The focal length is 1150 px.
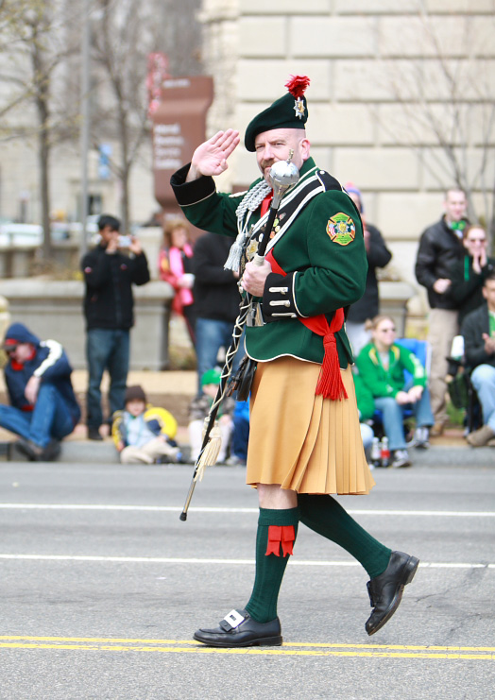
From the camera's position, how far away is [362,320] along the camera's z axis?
10781 millimetres

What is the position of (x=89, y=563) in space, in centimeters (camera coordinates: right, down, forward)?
(-85, 115, 622)

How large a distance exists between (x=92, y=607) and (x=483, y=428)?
19.0ft

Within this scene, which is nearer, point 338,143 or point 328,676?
point 328,676

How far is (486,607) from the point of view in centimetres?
529

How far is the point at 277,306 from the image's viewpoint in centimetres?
454

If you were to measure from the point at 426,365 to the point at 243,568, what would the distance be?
17.1 ft

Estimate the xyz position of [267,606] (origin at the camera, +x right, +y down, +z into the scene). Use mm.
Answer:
(81, 1024, 4598)

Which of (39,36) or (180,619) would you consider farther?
(39,36)

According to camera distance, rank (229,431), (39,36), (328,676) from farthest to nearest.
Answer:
(39,36) > (229,431) > (328,676)

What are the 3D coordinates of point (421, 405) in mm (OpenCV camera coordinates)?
(1551, 496, 10266)

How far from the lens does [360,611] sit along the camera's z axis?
5230mm

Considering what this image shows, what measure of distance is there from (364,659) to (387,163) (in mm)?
13515

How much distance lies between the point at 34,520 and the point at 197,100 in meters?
10.9

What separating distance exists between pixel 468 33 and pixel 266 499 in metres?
13.2

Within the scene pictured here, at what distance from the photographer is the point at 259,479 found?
4.55 metres

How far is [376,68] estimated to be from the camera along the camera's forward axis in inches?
661

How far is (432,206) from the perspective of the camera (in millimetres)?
17375

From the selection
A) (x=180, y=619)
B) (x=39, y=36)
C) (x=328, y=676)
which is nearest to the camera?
(x=328, y=676)

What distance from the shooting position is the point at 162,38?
3456cm

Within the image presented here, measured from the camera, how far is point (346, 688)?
4.15 metres

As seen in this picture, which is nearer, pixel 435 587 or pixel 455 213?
pixel 435 587

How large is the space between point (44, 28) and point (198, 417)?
19.5ft
